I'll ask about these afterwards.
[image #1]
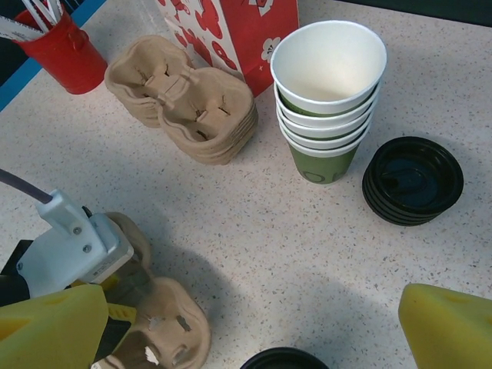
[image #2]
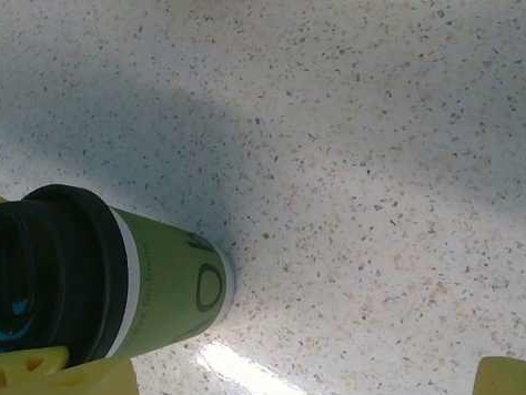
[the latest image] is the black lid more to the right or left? left
